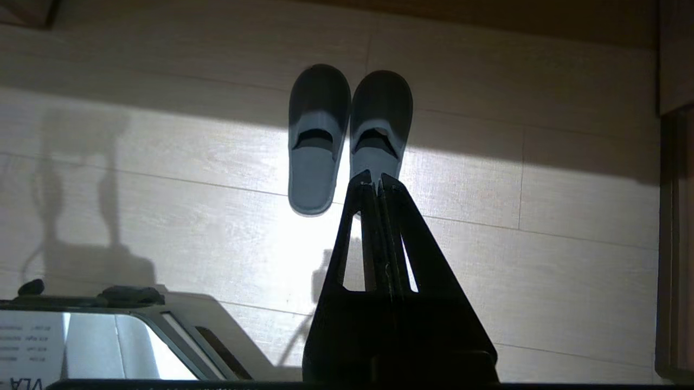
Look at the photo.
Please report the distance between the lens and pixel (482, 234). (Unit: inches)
About 24.2 inches from the camera.
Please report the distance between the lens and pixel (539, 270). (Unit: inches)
About 23.8 inches from the camera.
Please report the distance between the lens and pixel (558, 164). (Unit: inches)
About 25.1 inches from the camera.
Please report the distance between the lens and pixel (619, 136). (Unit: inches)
About 25.5 inches from the camera.
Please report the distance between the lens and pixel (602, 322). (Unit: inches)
About 23.4 inches from the camera.
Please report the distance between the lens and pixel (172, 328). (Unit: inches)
About 14.7 inches from the camera.
